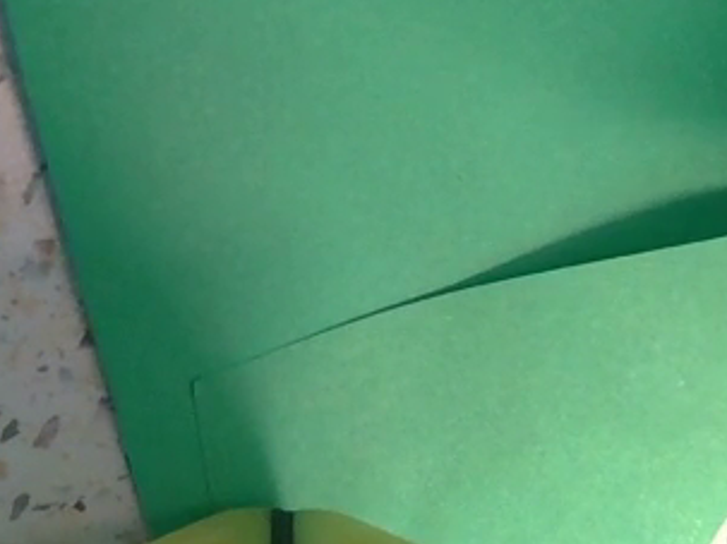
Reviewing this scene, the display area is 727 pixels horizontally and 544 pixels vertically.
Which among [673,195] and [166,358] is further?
[673,195]

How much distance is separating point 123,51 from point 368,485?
0.051m

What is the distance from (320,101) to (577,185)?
0.033 meters

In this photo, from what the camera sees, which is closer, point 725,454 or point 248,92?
point 248,92

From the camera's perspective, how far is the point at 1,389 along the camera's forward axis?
0.260 feet

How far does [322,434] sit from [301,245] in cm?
2.0

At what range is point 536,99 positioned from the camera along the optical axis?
0.330ft

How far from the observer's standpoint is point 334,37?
0.088 meters

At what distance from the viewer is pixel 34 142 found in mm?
76

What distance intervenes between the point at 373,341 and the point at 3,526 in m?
0.039

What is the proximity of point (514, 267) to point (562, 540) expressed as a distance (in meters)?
0.035

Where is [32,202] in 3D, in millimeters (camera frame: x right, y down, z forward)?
(-28, -6, 77)

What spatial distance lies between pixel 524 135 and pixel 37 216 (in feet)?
0.168

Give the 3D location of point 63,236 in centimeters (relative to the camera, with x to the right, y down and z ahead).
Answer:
(-2.6, -0.3, 7.9)

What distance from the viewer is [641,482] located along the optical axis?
0.390 ft

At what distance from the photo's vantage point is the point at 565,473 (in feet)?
0.369

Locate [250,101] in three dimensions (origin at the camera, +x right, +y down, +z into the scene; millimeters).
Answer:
(-10, -16, 85)

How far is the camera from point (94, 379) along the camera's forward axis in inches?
3.29

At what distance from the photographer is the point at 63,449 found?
83 mm

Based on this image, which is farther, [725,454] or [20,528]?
[725,454]

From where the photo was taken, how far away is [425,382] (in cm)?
10.1
